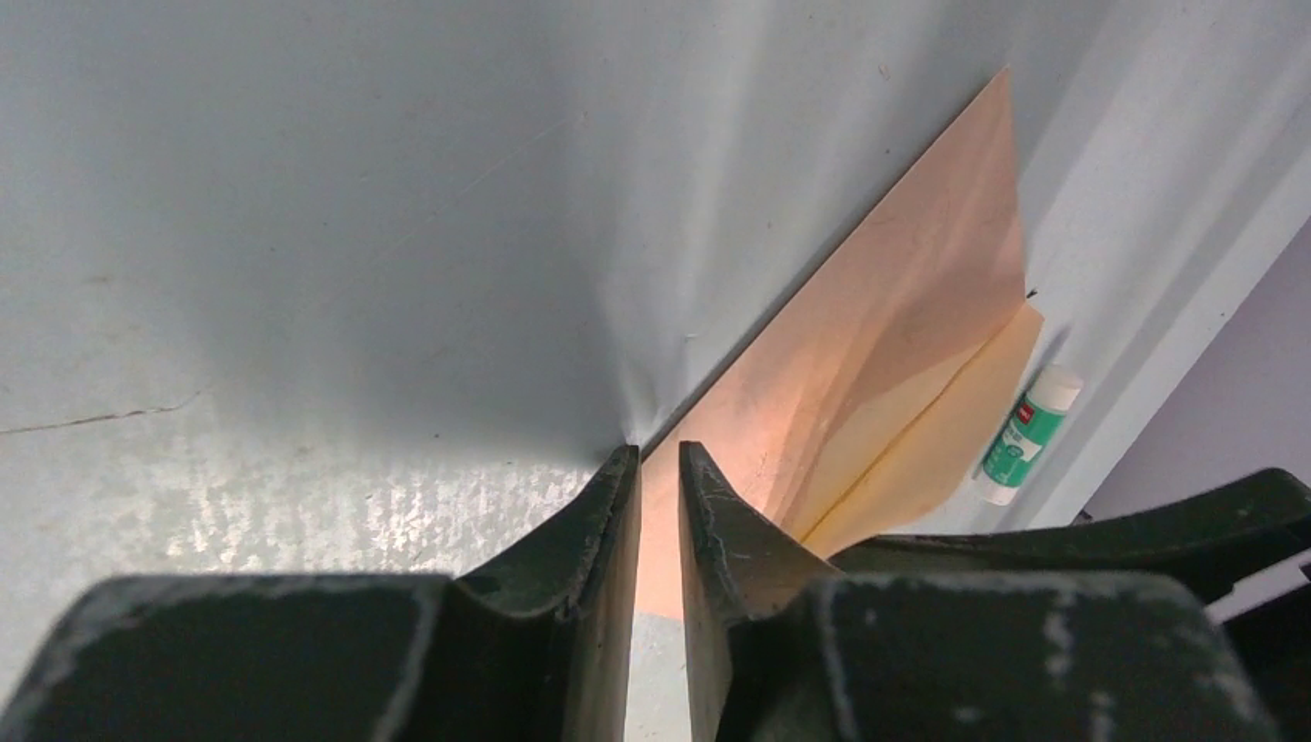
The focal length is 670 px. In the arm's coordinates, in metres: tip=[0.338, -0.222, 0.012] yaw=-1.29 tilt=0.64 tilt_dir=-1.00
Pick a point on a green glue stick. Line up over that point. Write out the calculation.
Green glue stick: pixel (1044, 405)
Where the gripper would land: (642, 446)
Error right in the image ≈ 0.212 m
Error up in the image ≈ -0.096 m (measured in the arm's xy plane; from this camera angle, the point appears above the landing spot)
Image right, in the arm's axes = (cos(yaw), sin(yaw)) = (cos(-1.29), sin(-1.29)) = (0.277, -0.961)
Image up, in the arm's axes = (-sin(yaw), cos(yaw)) = (0.961, 0.277)
Move = error right · image right + error up · image up = 0.212 · (0.277, -0.961) + (-0.096) · (0.961, 0.277) = (-0.034, -0.230) m
Goal = tip + move = (0.338, -0.222) + (-0.034, -0.230) = (0.304, -0.452) m
Distance to move = √((-0.034)² + (-0.230)²) = 0.232 m
Lined up before the move (within 0.02 m)? 0.232 ≥ 0.02, so no
